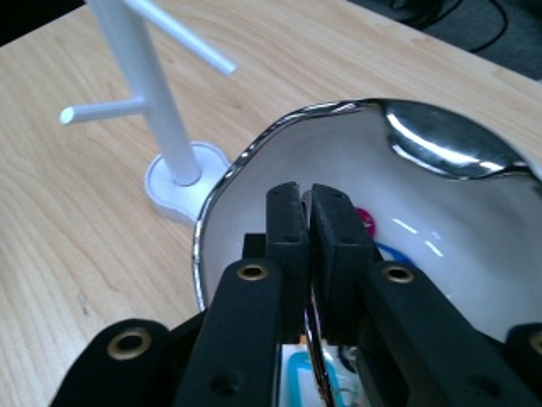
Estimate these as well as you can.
[request] How far from the camera would you say the bowl at [458, 229] is?
[A] 604 mm
[B] 80 mm
[C] 308 mm
[D] 157 mm
[reply] [D] 157 mm
[request] Distance of the spot at [105, 255] from the lens?
[A] 242 mm
[B] 159 mm
[reply] [A] 242 mm
[request] Camera distance of the spot at [51, 202]?
[A] 486 mm
[B] 85 mm
[C] 272 mm
[D] 152 mm
[reply] [C] 272 mm
[request] Tell me the distance from the viewpoint to the spot at [302, 258].
[A] 81 mm
[B] 43 mm
[C] 282 mm
[D] 151 mm
[reply] [A] 81 mm
[request] From where this photo was taken, how far away is the spot at [483, 61]?
[A] 302 mm
[B] 138 mm
[reply] [A] 302 mm
